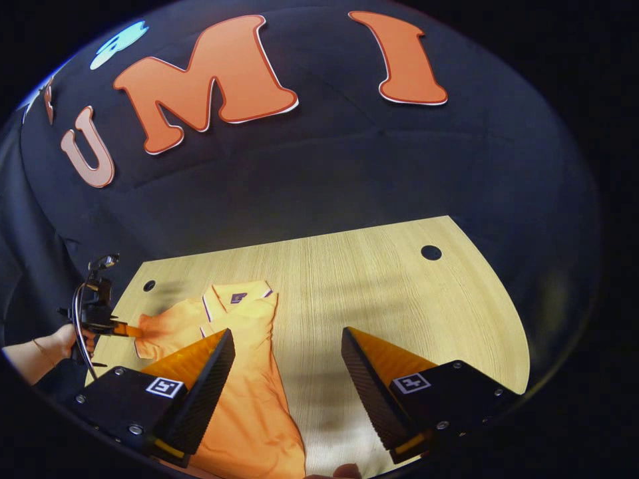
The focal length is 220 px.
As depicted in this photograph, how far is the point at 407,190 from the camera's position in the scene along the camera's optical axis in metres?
0.484

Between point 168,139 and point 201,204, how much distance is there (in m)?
0.212

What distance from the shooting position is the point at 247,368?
28.7 cm

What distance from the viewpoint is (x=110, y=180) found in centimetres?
35.4

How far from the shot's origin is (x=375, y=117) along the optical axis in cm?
34.0

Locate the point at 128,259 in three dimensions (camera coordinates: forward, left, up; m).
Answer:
(0.557, 0.706, -0.080)

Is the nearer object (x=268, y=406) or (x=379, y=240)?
(x=268, y=406)

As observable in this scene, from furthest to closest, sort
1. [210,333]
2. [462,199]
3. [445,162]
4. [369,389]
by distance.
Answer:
[462,199]
[445,162]
[210,333]
[369,389]

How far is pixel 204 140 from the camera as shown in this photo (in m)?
0.347

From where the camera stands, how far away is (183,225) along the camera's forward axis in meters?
0.521

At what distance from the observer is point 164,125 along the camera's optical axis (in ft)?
0.970

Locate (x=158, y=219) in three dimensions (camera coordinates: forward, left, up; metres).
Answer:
(0.490, 0.461, 0.072)

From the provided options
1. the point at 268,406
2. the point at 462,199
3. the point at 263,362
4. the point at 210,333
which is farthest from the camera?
the point at 462,199

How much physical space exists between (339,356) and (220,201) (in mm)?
464

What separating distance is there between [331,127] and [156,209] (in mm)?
513

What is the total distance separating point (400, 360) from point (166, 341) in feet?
1.627

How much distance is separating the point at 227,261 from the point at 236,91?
1.635 feet

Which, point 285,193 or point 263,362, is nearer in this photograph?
point 263,362

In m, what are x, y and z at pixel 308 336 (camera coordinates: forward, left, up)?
(0.351, 0.014, -0.200)

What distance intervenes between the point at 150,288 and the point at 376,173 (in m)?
0.745

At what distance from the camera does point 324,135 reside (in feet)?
1.213

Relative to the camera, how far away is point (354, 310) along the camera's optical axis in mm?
386

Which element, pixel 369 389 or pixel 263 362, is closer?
pixel 369 389
